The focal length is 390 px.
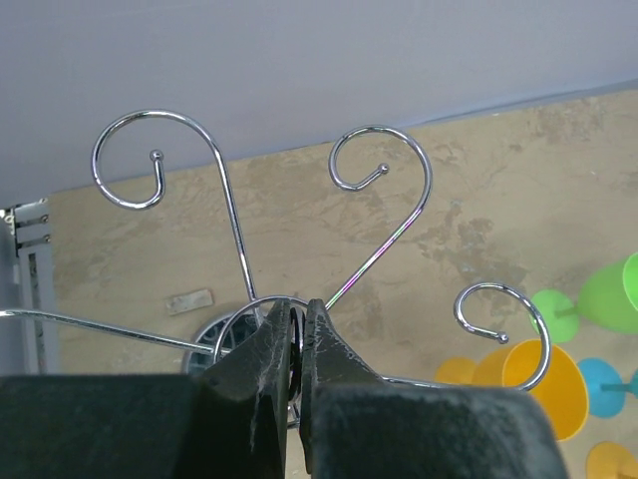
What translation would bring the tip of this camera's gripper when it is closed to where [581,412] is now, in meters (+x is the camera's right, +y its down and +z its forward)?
(0.238, 0.126, 0.193)

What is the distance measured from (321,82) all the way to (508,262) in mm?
365

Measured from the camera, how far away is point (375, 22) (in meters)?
0.432

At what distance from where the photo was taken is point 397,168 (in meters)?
0.594

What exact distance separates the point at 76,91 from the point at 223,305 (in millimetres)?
285

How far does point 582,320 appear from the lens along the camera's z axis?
0.545m

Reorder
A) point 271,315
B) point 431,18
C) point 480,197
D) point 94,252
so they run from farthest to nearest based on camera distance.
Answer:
1. point 480,197
2. point 94,252
3. point 431,18
4. point 271,315

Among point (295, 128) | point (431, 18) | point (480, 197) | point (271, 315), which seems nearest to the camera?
point (271, 315)

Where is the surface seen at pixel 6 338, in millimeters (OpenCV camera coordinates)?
(-383, 115, 462)

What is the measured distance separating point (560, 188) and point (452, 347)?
329mm

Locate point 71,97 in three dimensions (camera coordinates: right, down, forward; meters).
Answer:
(-0.260, -0.149, 0.394)

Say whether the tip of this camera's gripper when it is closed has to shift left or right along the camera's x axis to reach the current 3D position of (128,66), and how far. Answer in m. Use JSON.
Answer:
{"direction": "left", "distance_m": 0.187}

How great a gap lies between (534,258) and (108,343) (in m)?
0.590

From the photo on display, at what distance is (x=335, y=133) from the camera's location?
0.595 metres

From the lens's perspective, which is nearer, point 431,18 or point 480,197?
point 431,18

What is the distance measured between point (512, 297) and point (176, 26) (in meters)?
0.527

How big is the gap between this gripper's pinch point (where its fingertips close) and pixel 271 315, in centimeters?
2.6

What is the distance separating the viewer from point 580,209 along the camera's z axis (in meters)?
0.610

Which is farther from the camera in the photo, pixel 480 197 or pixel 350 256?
pixel 480 197

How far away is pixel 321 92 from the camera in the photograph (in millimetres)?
506

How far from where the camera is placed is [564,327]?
0.534m

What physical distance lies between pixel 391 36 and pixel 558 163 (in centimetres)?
37.3

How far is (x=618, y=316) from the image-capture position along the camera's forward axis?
401 millimetres

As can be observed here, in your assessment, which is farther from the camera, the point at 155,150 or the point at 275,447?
the point at 155,150

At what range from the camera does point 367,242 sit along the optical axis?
546 millimetres

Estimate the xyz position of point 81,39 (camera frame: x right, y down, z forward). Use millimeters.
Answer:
(-218, -182, 344)

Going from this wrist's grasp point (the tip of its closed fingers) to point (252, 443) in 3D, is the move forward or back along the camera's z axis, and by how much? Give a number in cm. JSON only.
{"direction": "back", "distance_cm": 9.5}
